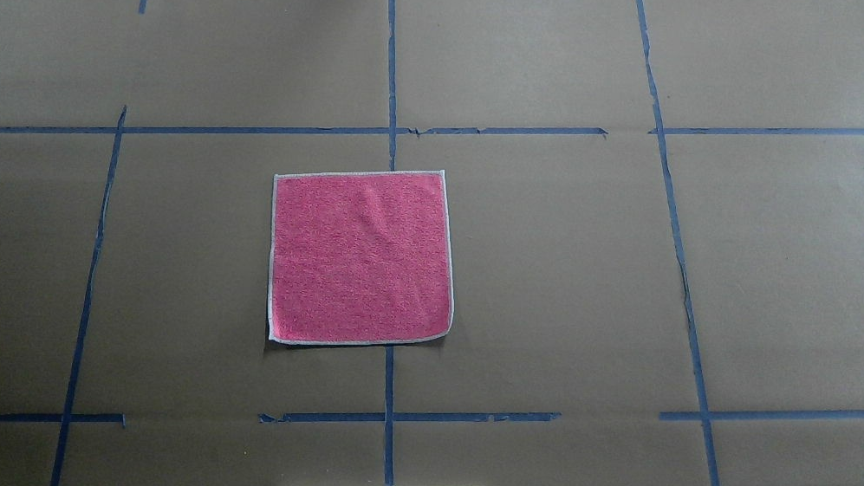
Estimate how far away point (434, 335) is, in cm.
78.7
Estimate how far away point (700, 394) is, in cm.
76.7
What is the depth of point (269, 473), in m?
0.732
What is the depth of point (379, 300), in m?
0.804
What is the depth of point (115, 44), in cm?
94.2
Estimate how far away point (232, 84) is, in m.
0.924
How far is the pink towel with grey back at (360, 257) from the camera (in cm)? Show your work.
Physical span ≈ 24.7 cm
Edges: (269, 259), (450, 255)
Apparent span = √((450 - 269)² + (259 - 255)²) = 181 px
Focal length ≈ 610 px
Distance from the camera = focal length · physical span / apparent span = 610 · 24.7 / 181 = 83.2 cm
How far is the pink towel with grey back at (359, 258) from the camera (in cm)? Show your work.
Physical span ≈ 23.9 cm
Edges: (357, 172), (361, 343)
Apparent span = √((361 - 357)² + (343 - 172)²) = 171 px
Distance from the camera = focal length · physical span / apparent span = 610 · 23.9 / 171 = 85.3 cm
